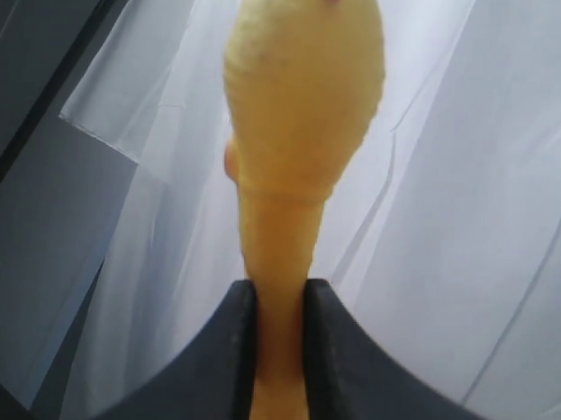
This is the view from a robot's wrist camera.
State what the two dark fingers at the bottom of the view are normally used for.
Gripping objects

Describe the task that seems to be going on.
Handling a yellow object with a gripper

Please compare point 303,333 and point 17,155 and say which is nearer to the camera. Tell me briefly.
Point 303,333, by the look of it.

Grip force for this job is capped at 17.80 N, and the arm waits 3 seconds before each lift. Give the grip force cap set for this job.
17.80 N

Tell me: the yellow rubber chicken near 303,103 or point 104,243, which is nearer the camera? Answer in a sentence.
It's the yellow rubber chicken near 303,103.

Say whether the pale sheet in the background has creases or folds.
Yes, the pale sheet has visible creases.

